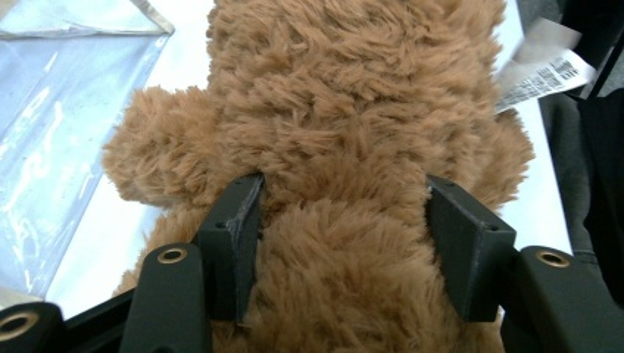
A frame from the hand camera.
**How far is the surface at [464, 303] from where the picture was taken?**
about 7.6 cm

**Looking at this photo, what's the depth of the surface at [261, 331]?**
about 7.9 cm

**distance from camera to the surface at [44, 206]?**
about 22.3 cm

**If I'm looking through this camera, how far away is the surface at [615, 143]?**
about 26.9 cm

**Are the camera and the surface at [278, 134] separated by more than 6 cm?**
yep

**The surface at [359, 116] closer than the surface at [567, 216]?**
yep

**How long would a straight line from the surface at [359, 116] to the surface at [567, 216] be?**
about 25.2 cm

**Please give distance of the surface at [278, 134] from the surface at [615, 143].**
about 31.9 cm

